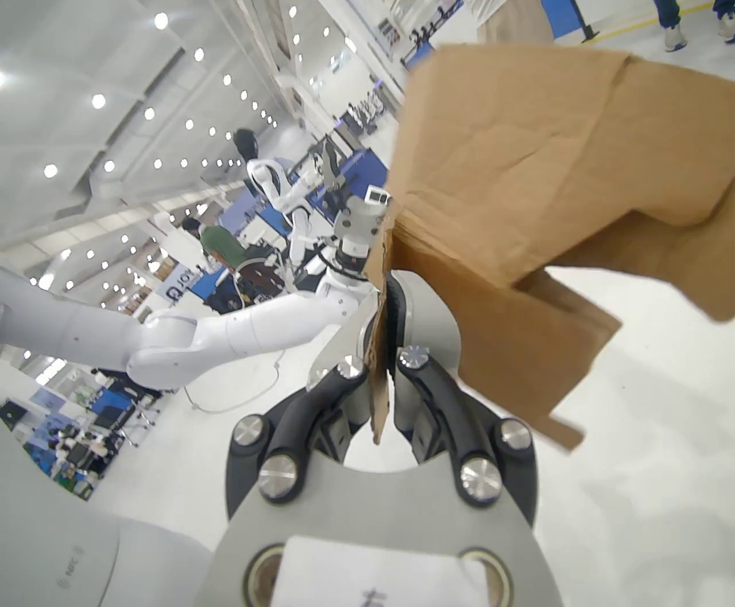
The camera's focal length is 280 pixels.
Input: From the viewpoint of this shot, is the surface at (126,465) under 19 feet away?
Output: Yes.
Input: How far is the surface at (184,16) from where the picture was taken? Give it in feet. A rough figure will do. Answer in a sentence.
Output: The camera is separated from the surface at (184,16) by 13 feet.
Input: does the surface at (290,31) sit closer to the lens than the surface at (372,156) does
Output: No.
Input: How much farther than the surface at (216,506) is the surface at (256,34) from the camera? Give it in feet. A rough figure will do. Answer in a sentence.
Output: Behind the surface at (216,506), at a greater camera distance, sits the surface at (256,34), by 11 feet.
